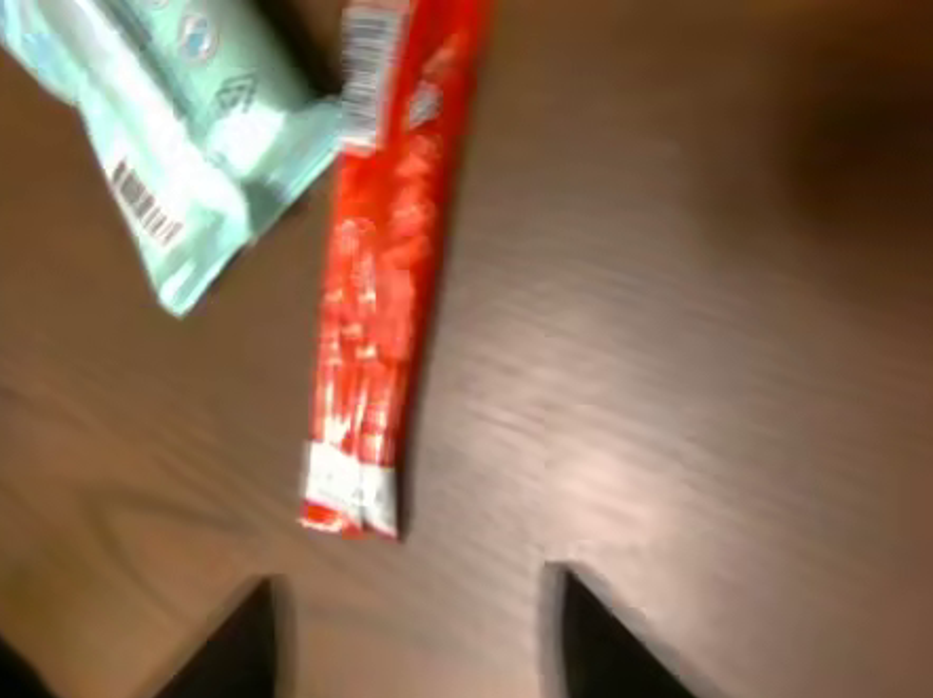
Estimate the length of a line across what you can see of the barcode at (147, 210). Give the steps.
Actual span ≈ 2.4 cm
Edges: (112, 172), (173, 239)
Span in the image = √((173 - 112)² + (239 - 172)²) = 91 px
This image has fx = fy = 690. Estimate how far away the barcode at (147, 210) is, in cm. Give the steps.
Depth = focal length × actual span / span in the image = 690 × 2.4 / 91 = 18.2 cm
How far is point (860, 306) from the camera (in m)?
0.130
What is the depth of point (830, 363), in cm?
13.5
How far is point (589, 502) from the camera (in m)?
0.173
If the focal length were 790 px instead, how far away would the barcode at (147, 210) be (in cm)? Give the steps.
Depth = focal length × actual span / span in the image = 790 × 2.4 / 91 = 20.8 cm
